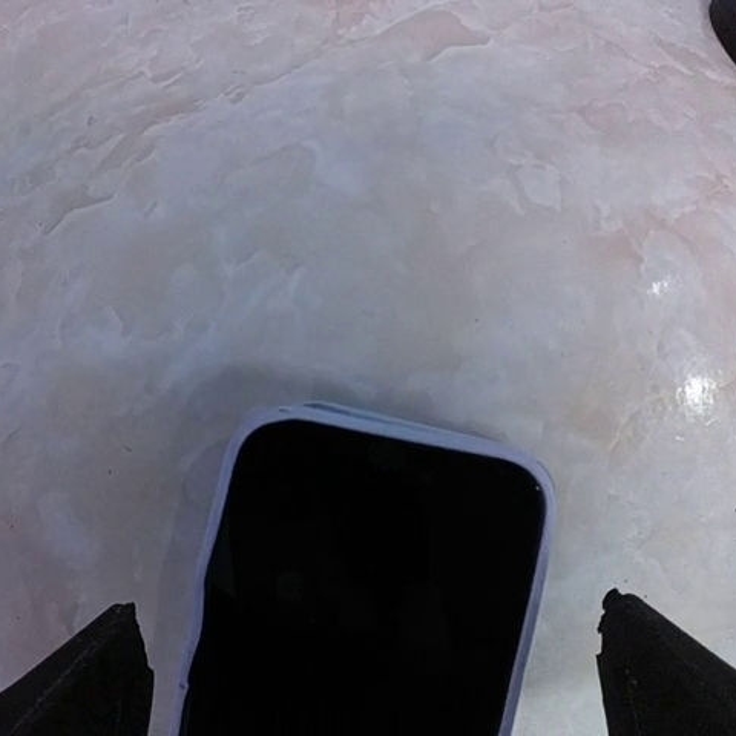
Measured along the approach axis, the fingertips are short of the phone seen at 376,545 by 0.029 meters.
